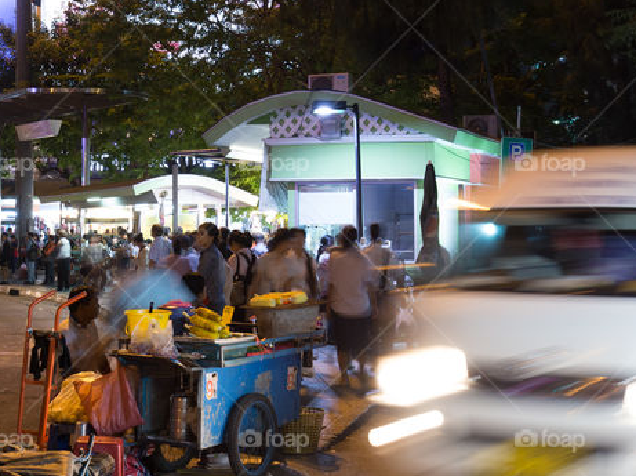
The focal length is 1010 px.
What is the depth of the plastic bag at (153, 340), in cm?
651.6
